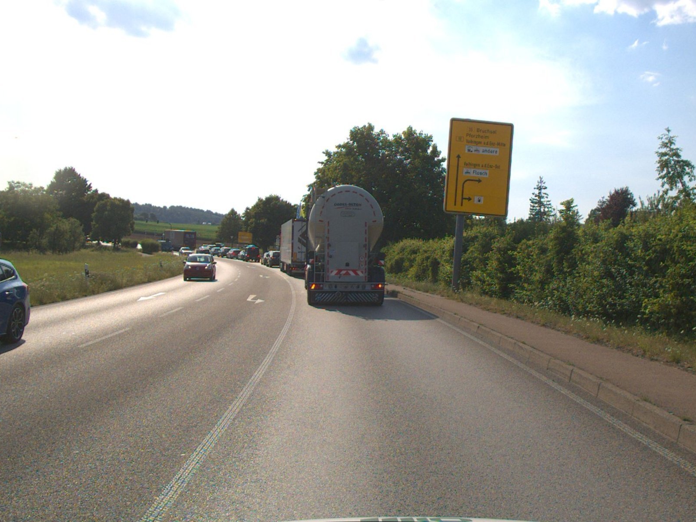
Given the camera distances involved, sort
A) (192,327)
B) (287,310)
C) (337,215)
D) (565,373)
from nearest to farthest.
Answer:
(565,373)
(192,327)
(287,310)
(337,215)

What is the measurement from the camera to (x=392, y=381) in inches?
354

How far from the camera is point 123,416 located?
6.86 metres

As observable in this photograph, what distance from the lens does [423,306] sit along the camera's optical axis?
883 inches

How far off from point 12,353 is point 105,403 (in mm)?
4377

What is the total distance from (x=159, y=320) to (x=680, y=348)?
11604 millimetres

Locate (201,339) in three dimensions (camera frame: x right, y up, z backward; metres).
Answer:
(-2.77, -1.40, -13.41)

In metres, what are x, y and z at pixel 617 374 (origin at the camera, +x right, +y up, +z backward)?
(3.33, -1.34, -8.55)

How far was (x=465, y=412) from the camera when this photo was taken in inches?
282

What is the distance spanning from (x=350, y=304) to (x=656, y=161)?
34.3ft

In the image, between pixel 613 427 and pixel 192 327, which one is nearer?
pixel 613 427

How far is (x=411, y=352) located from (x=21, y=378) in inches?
228

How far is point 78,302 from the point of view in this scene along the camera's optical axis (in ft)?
73.1

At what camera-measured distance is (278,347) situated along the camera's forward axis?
12.3 m

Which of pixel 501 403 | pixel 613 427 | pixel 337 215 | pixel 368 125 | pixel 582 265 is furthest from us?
pixel 368 125

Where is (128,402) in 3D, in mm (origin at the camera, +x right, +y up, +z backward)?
(-2323, -1428, -7569)

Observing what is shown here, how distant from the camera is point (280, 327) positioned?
15739 millimetres

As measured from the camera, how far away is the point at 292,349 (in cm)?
1198

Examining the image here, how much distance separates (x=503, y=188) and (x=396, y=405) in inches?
825

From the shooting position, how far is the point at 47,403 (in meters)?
7.55

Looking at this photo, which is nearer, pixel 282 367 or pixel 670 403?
pixel 670 403

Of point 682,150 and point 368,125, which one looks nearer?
point 682,150

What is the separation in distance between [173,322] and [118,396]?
8765mm
